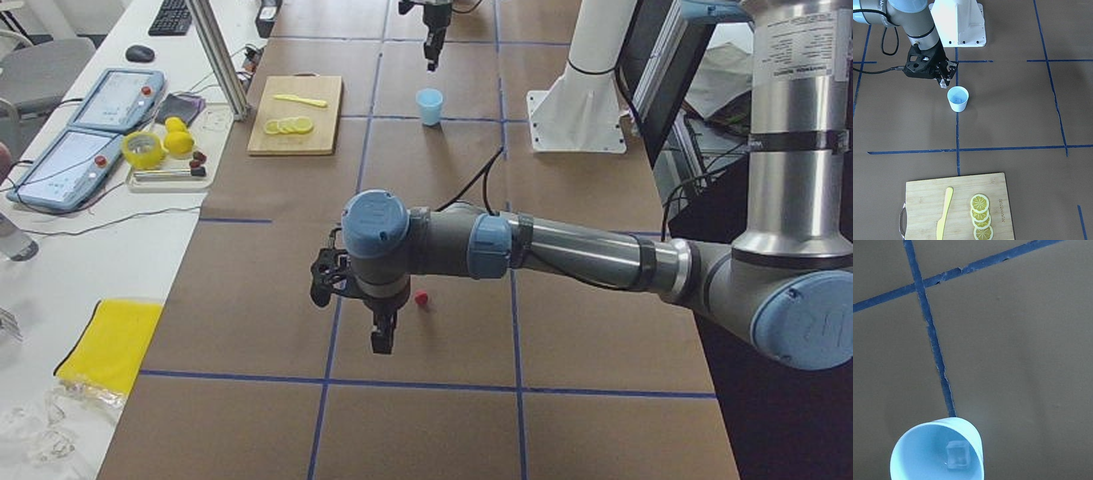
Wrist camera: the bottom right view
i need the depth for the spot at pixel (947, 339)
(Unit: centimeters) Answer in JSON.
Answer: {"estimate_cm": 30.2}
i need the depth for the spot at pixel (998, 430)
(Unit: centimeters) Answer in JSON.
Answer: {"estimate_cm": 29.2}
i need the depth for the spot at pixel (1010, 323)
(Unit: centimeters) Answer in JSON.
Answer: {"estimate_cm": 29.4}
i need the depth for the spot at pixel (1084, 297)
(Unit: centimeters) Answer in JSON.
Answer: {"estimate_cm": 28.5}
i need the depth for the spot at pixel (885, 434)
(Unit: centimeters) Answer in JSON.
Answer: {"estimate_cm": 30.9}
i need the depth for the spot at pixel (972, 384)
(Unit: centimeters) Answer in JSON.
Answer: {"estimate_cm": 29.7}
